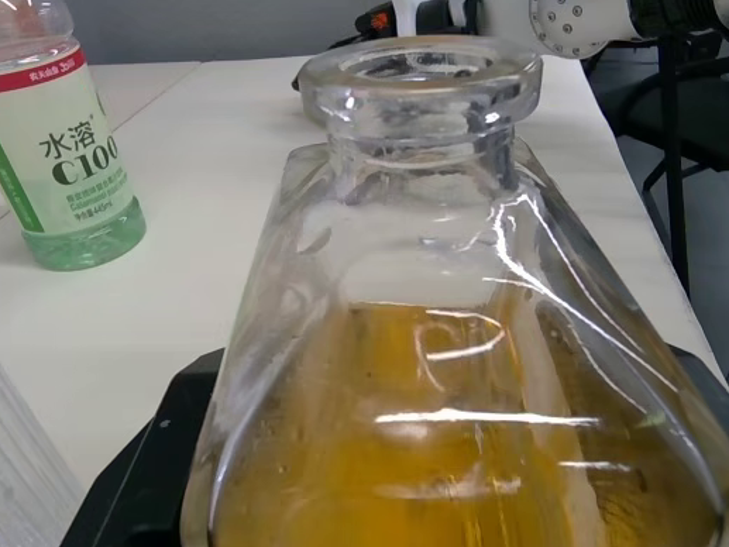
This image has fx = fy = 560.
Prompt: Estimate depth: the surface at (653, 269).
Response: 0.259 metres.

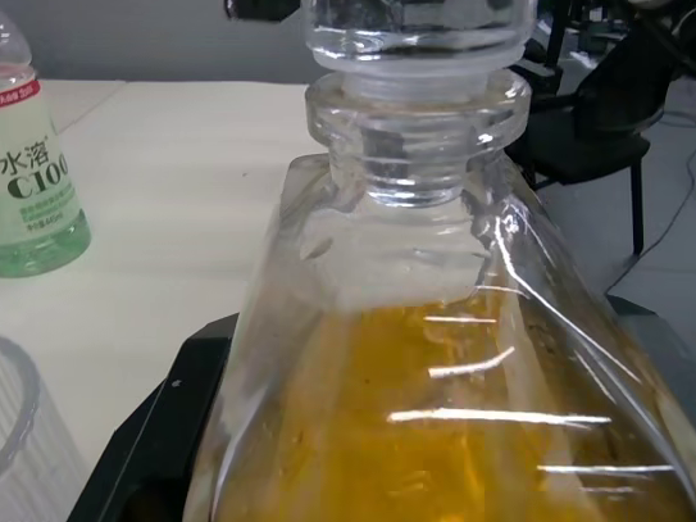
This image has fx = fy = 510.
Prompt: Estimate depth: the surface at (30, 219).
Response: 0.281 metres.

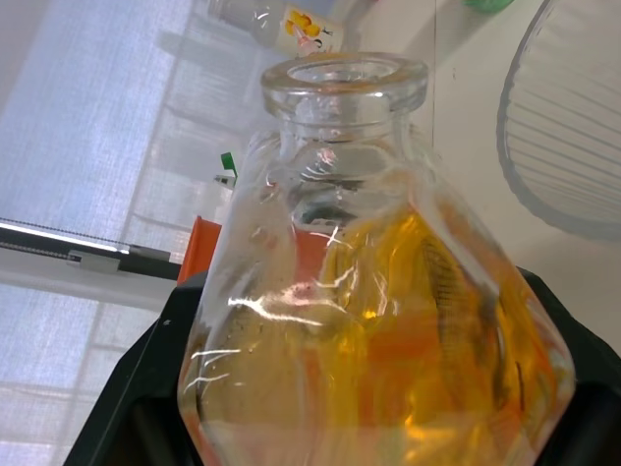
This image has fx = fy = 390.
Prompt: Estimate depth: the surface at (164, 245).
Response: 0.695 metres.

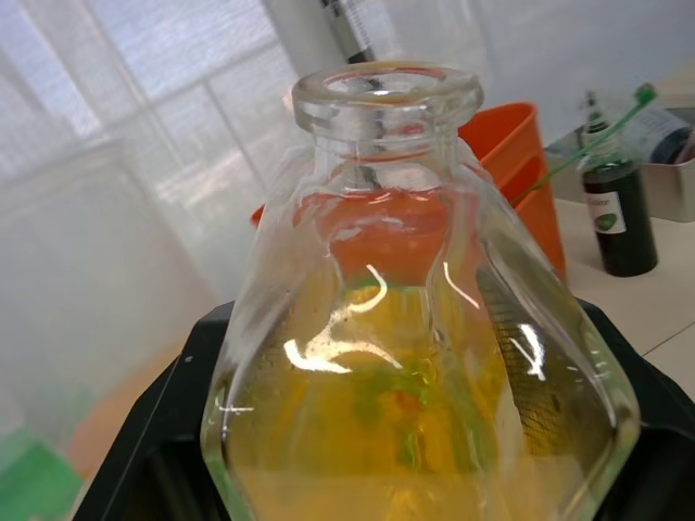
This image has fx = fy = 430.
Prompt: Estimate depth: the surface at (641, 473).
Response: 0.062 metres.

